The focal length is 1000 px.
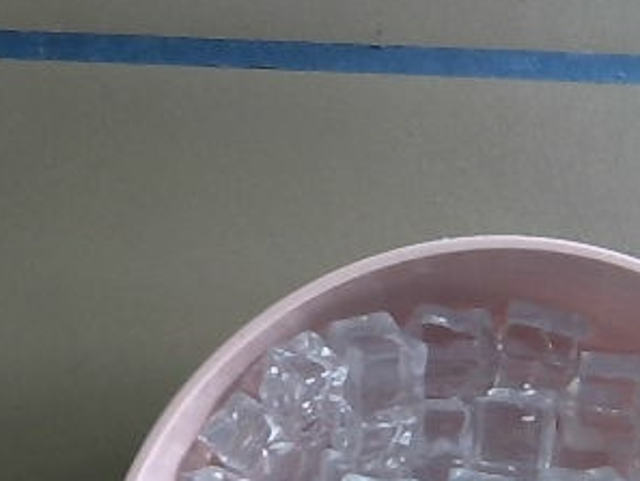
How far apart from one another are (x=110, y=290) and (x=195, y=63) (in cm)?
8.4

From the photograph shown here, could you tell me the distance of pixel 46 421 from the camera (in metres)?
0.335

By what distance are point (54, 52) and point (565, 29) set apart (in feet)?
0.586

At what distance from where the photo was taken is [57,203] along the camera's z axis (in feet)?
1.119

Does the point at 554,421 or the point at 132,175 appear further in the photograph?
the point at 132,175

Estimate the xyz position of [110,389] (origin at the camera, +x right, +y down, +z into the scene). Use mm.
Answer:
(-72, 51, 338)

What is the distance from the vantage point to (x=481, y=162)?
0.355m

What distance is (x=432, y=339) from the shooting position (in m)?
0.301

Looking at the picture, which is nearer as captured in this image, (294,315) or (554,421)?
(294,315)

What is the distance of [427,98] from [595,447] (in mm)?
132

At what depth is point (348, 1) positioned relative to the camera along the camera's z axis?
355 mm

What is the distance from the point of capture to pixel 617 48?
0.363m

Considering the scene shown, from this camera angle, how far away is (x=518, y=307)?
0.983 ft

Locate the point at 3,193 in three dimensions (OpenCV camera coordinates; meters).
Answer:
(-0.110, -0.017, 0.340)

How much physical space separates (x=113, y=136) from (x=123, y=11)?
44mm

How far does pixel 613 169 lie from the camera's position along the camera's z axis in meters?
0.359

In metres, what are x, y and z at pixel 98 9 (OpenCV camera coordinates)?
(-0.078, -0.081, 0.348)

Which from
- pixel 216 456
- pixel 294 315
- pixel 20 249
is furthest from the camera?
pixel 20 249

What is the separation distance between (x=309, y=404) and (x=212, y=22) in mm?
142

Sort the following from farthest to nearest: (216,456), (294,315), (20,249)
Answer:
(20,249), (216,456), (294,315)

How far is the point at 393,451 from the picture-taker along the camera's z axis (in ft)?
0.958

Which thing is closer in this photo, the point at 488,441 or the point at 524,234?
the point at 488,441
